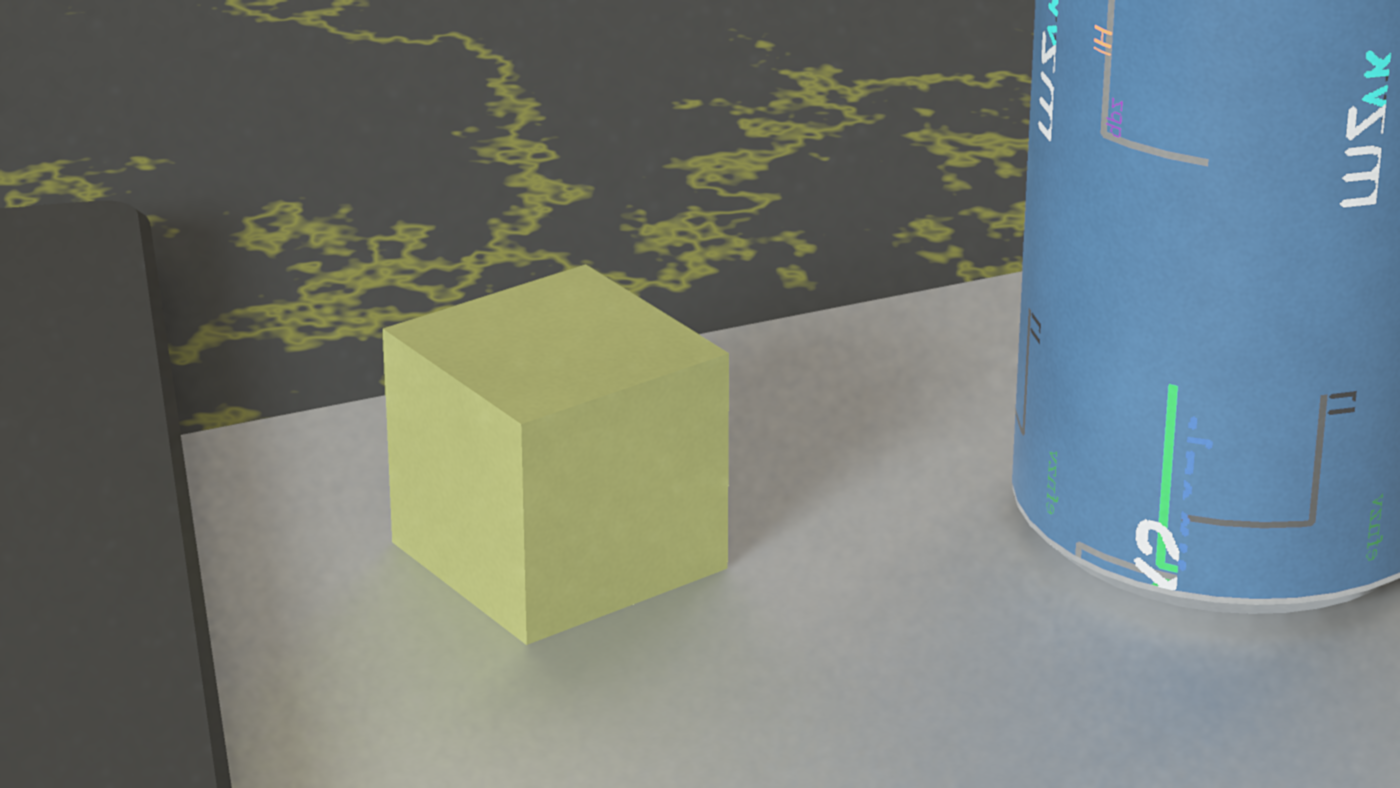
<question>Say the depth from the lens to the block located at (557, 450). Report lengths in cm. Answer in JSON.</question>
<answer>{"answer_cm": 49.8}</answer>
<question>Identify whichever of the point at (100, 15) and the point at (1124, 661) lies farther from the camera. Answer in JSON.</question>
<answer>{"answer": "point at (100, 15)"}</answer>
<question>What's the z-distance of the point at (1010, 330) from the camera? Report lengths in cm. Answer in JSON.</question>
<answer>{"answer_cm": 59.6}</answer>
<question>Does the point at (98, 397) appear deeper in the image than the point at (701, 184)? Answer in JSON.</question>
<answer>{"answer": false}</answer>
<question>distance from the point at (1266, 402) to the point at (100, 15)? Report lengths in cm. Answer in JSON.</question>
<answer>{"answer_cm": 30.8}</answer>
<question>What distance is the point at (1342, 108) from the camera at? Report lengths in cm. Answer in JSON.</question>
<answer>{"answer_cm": 47.5}</answer>
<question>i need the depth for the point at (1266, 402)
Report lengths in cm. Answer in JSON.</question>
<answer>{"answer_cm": 49.6}</answer>
